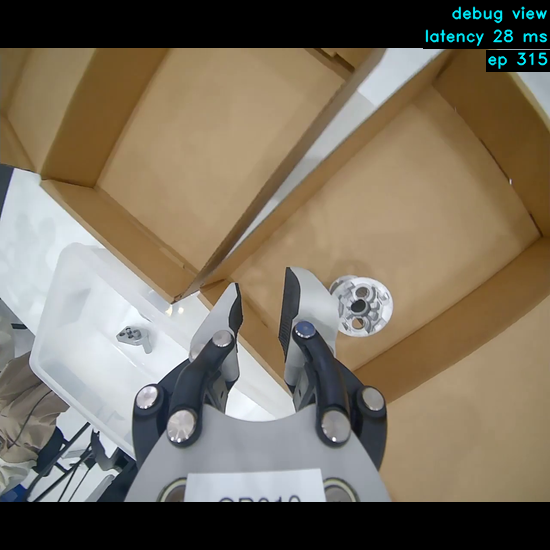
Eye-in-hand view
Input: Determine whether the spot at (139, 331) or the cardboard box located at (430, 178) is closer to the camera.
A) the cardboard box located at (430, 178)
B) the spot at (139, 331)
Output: A) the cardboard box located at (430, 178)
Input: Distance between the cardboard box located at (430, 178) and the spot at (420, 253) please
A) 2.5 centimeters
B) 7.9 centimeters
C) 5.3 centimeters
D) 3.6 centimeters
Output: B) 7.9 centimeters
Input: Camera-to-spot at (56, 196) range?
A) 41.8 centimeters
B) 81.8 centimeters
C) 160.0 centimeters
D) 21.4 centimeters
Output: D) 21.4 centimeters
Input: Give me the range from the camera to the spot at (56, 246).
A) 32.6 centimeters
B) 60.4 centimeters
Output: A) 32.6 centimeters
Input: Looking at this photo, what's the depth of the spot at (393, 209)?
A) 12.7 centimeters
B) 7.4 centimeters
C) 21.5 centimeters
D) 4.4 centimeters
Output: C) 21.5 centimeters
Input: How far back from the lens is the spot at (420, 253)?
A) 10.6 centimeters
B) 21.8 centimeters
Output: B) 21.8 centimeters
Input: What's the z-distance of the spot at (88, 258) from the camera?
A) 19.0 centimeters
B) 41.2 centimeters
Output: A) 19.0 centimeters
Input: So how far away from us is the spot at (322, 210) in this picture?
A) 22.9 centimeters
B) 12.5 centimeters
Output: A) 22.9 centimeters
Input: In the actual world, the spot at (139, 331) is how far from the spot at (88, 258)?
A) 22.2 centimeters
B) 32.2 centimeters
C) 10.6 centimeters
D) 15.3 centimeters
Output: D) 15.3 centimeters
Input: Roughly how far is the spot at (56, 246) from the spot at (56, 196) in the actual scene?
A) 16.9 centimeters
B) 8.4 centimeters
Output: A) 16.9 centimeters
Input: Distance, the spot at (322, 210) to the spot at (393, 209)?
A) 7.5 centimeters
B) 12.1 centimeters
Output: A) 7.5 centimeters
